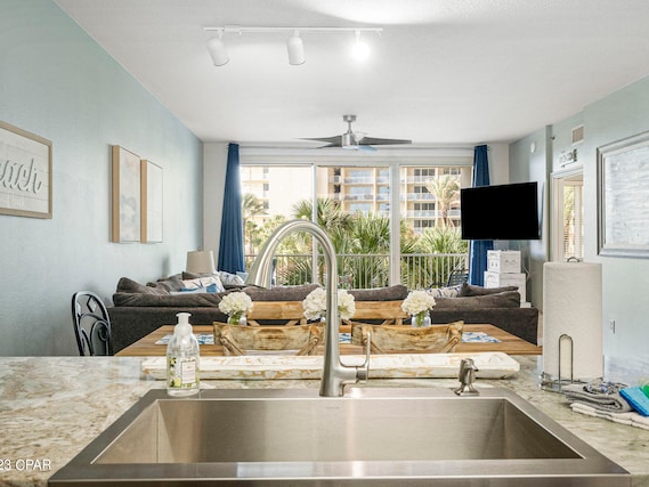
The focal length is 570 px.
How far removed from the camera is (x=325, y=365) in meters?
1.22

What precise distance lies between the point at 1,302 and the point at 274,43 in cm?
241

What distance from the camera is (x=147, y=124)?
539cm

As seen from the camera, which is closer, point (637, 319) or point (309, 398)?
point (309, 398)

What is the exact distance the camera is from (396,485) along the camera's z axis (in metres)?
0.83

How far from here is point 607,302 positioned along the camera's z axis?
18.4ft

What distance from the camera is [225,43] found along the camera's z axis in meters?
4.00

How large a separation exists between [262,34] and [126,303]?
1984mm

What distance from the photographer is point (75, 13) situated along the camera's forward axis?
351 cm

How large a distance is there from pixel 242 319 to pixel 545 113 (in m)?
4.88

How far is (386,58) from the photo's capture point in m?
4.38

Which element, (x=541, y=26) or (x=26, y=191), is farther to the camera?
(x=541, y=26)

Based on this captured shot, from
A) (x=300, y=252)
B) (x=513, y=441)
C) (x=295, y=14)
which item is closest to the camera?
(x=513, y=441)

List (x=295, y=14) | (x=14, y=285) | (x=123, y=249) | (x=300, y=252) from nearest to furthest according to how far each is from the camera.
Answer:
1. (x=14, y=285)
2. (x=295, y=14)
3. (x=123, y=249)
4. (x=300, y=252)

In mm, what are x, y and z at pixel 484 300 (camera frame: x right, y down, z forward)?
(1039, 371, 3696)

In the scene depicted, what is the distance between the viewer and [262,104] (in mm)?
5832

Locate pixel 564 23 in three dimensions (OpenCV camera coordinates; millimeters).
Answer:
(1535, -1410, 3632)

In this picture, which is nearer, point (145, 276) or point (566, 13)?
point (566, 13)

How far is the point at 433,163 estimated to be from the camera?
8.56 metres

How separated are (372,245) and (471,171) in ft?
6.21

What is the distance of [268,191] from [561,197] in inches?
166

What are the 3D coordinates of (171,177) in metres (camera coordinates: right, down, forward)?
(-1.70, -0.74, 6.40)

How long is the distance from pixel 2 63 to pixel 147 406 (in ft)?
7.87
